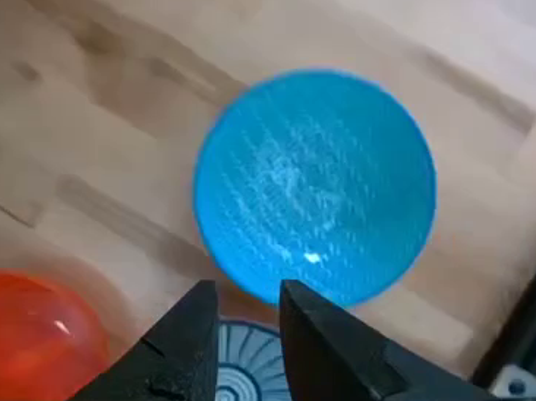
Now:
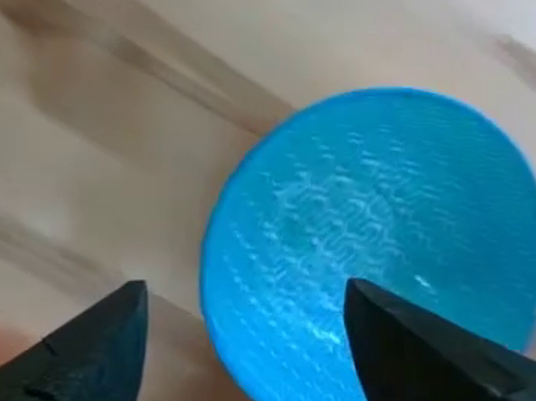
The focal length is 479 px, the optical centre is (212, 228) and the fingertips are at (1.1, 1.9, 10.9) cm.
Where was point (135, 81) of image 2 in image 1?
[164, 86]
